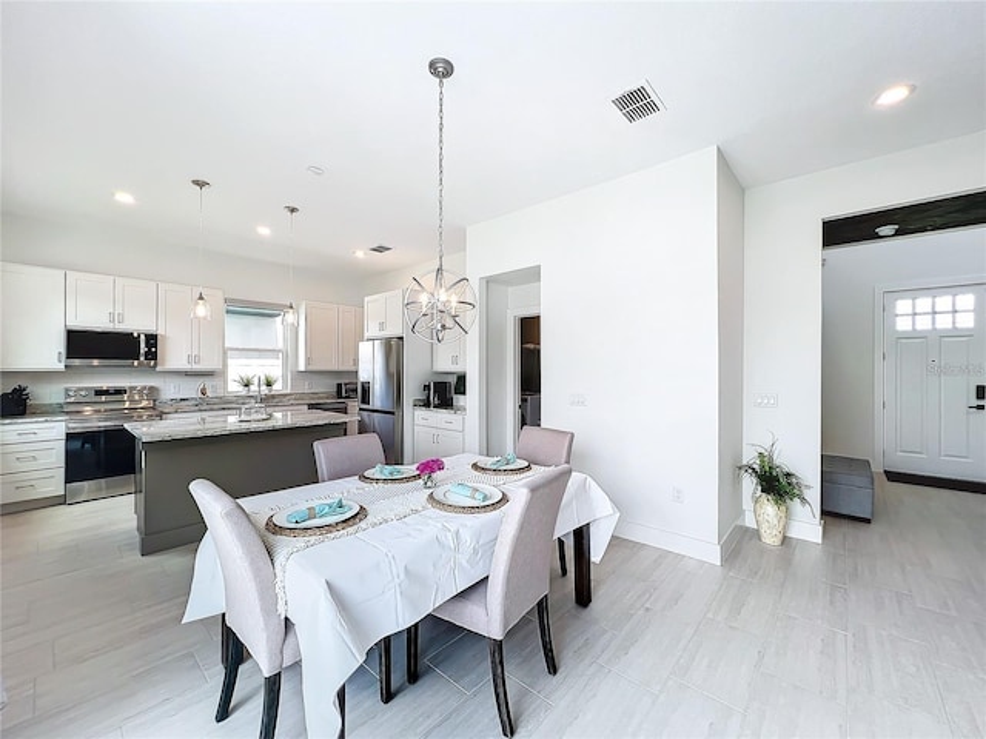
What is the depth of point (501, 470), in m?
2.41
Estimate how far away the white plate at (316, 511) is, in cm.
162.7
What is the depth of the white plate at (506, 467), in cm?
244.2
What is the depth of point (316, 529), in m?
1.56
